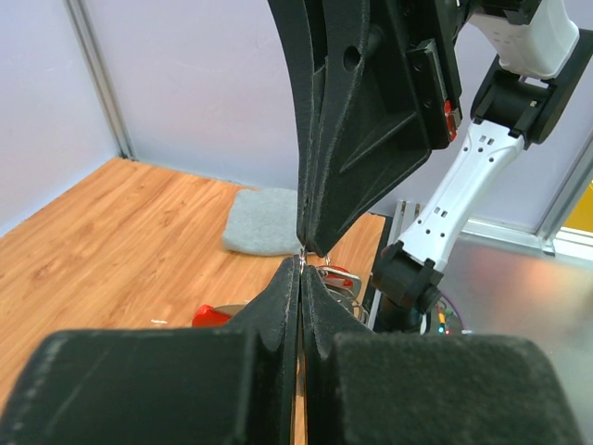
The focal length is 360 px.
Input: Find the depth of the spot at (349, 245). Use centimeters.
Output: It's 70.6 cm away.
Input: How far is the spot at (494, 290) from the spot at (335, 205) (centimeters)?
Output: It's about 58.4 cm.
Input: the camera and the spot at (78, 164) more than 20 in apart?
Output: yep
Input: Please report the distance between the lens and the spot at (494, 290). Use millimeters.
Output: Somewhere near 628 mm.
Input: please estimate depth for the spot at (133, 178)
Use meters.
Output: About 0.862 m from the camera.
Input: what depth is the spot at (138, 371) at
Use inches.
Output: The spot at (138, 371) sits about 1.3 in away.
